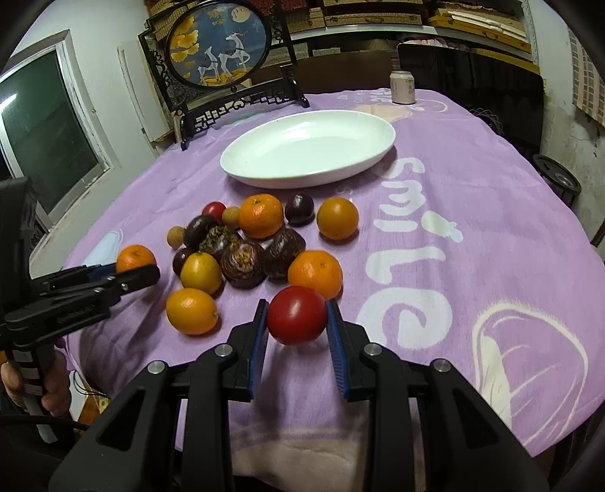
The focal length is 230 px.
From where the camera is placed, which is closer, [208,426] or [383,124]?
[208,426]

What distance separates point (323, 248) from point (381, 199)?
0.086 metres

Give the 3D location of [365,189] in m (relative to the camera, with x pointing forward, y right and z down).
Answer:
(0.244, 0.072, -0.063)

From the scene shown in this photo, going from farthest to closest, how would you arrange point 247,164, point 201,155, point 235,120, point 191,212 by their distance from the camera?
point 235,120
point 201,155
point 247,164
point 191,212

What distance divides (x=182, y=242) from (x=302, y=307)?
19.2 cm

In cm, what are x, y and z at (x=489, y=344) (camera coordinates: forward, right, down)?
(10.2, 12.1, 6.2)

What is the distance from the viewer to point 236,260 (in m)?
0.180

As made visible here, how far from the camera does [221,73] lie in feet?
1.654

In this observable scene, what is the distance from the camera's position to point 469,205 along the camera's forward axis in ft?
0.619

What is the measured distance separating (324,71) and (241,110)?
740 mm

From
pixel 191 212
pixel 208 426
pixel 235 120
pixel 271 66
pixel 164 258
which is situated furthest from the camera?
pixel 271 66

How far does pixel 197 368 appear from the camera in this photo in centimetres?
6.3

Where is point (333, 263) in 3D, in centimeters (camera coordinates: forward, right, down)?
(15.7, 2.3, 1.1)

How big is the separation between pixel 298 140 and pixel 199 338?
335 millimetres

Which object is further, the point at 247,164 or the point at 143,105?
the point at 143,105

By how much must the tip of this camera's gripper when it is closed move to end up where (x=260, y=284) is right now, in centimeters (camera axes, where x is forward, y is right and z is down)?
(5.7, -3.3, -0.6)

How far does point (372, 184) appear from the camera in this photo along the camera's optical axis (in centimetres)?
24.8

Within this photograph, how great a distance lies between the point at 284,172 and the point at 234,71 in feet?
1.601

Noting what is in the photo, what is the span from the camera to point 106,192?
3.285ft

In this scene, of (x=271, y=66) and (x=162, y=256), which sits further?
(x=271, y=66)

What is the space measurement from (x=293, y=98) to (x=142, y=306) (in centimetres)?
69.0

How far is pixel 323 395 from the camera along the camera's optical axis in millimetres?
112

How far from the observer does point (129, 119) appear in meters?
1.026

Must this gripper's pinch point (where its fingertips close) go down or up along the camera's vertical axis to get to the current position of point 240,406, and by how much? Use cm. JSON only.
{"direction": "down", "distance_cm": 6.0}

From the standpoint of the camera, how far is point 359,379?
6.4cm

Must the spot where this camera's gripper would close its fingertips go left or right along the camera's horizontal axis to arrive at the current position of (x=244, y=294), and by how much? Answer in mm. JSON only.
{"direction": "left", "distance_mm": 46}

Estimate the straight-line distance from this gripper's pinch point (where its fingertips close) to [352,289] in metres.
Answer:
0.052
